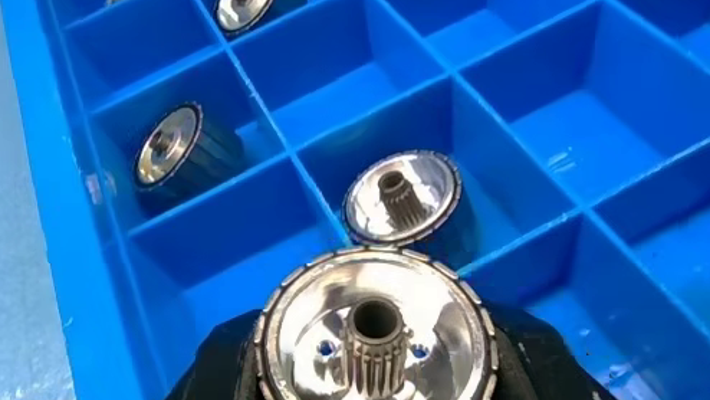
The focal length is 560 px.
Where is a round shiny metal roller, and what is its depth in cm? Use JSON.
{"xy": [375, 341], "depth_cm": 8.4}
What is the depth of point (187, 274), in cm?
17.4
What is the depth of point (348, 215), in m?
0.16
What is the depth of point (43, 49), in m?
0.18
